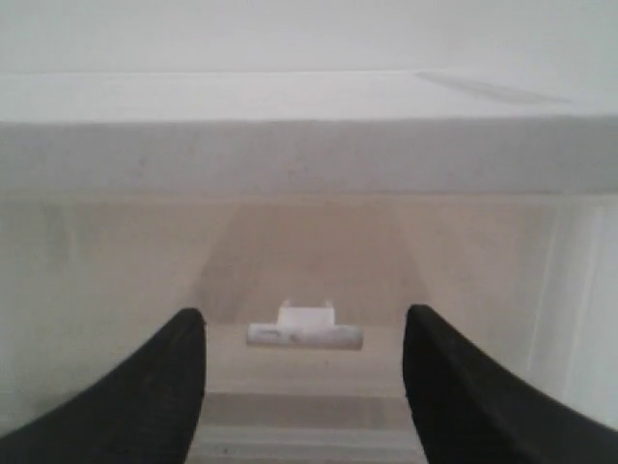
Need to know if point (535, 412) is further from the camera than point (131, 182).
no
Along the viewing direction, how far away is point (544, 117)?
0.107 m, roughly.
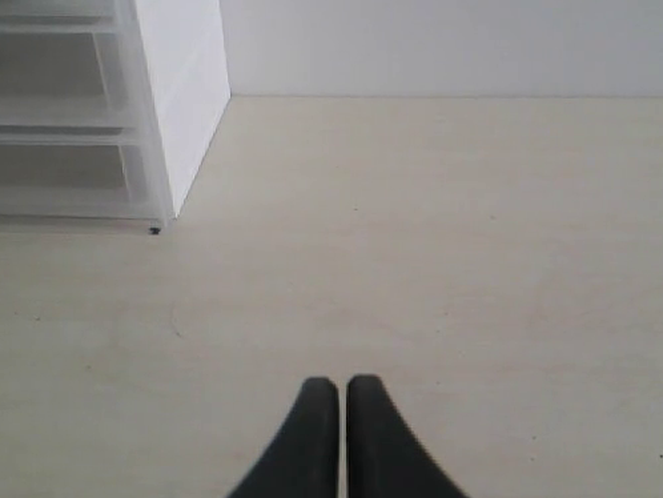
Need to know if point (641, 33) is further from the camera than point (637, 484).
yes
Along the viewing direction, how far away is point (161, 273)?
0.435 m, roughly.
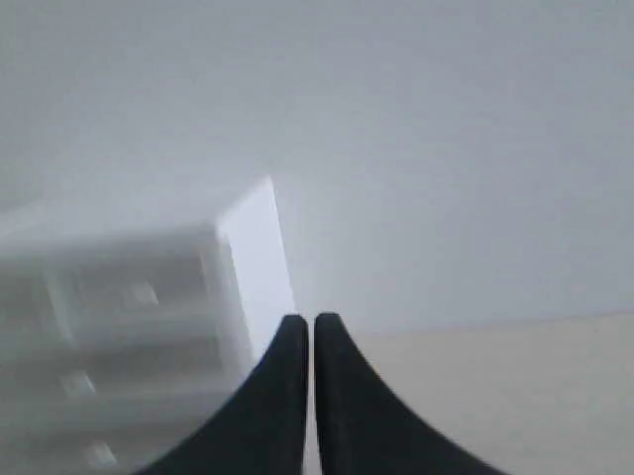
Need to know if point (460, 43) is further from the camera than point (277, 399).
yes
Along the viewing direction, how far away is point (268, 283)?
0.588 m, roughly.
